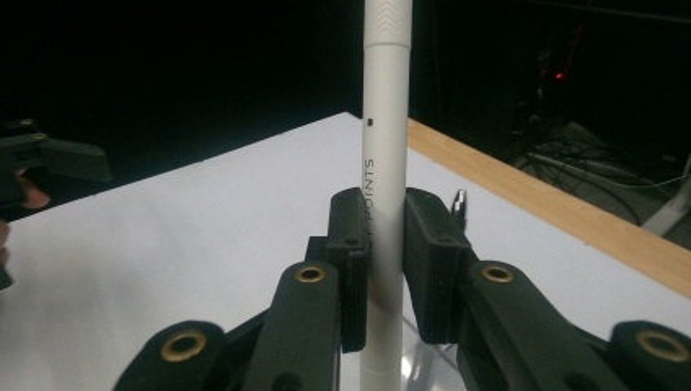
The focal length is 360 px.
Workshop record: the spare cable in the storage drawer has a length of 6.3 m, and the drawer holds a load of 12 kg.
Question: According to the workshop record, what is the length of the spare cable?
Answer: The spare cable has a recorded length of 6.3 m.

Question: how far away is the spot at column 338, row 121 from the camera in this shot
Report lengths in centimetres. Use a full sentence.
Answer: The photo places the spot at column 338, row 121 at a depth of 58.7 cm.

Question: I'm trying to figure out how much farther back the spot at column 468, row 232 is than the spot at column 390, row 347. Any idea (centimetres)? Use a full sentence.
Answer: From the viewpoint, the spot at column 468, row 232 is farther than the spot at column 390, row 347 by approximately 27.7 cm.

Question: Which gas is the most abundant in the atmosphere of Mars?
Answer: Carbon dioxide

Question: I'm trying to figure out if the white pen at pixel column 383, row 163 or the spot at column 589, row 193 is closer to the camera. Which? Use a full sentence.
Answer: Measured from the camera, the closer of the white pen at pixel column 383, row 163 and the spot at column 589, row 193 is the white pen at pixel column 383, row 163.

Question: Checking: how far is the spot at column 506, row 145 from my camera right now (centimetres)? Use a full sentence.
Answer: In camera coordinates, the spot at column 506, row 145 has a depth of 166.6 cm.

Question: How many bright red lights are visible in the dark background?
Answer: One red light

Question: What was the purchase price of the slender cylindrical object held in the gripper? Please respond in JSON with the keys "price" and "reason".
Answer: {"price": null, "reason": "The purchase price cannot be determined from the photograph."}

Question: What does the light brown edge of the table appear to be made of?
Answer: Wood

